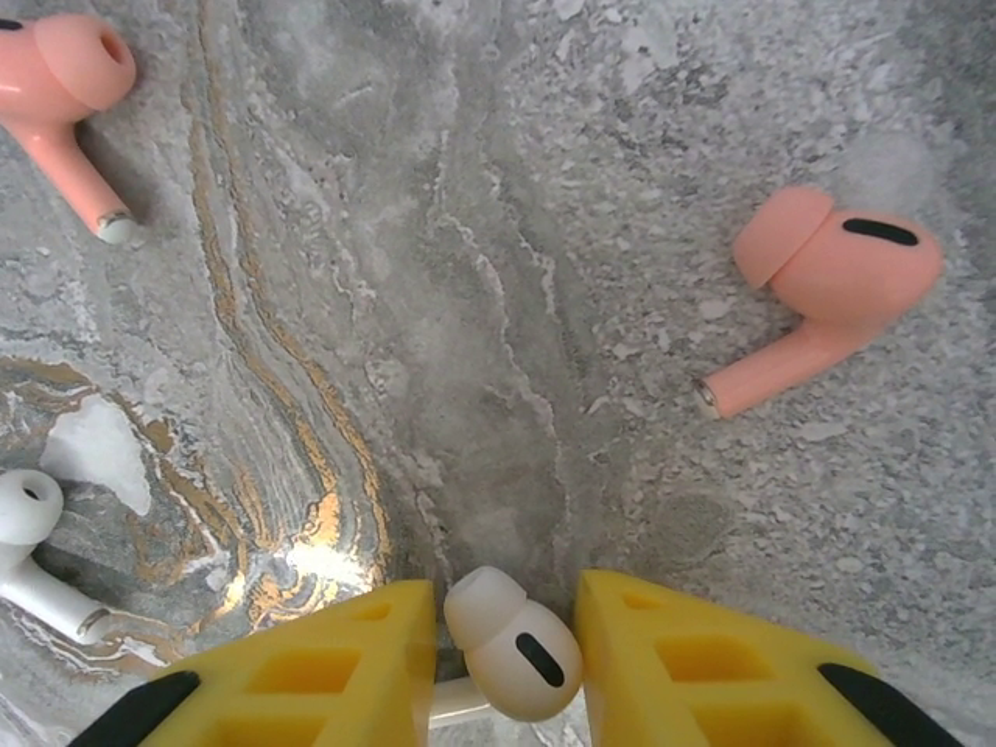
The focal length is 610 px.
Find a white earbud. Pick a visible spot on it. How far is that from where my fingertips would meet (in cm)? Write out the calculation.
Where the fingertips would meet: pixel (506, 604), depth ≈ 9.3 cm
White earbud: pixel (526, 666), depth ≈ 8.4 cm
Ahead = object depth - fingertip depth = 8.4 - 9.3 = -0.9 cm
Right of the fingertips ≈ 0.3 cm
Down from the fingertips ≈ 0.5 cm
Straight-line distance = √(ahead² + right² + down²) = √((-0.9)² + 0.3² + 0.5²) = 1.1 cm
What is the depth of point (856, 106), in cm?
7.8
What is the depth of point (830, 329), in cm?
7.5
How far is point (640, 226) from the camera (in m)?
0.084
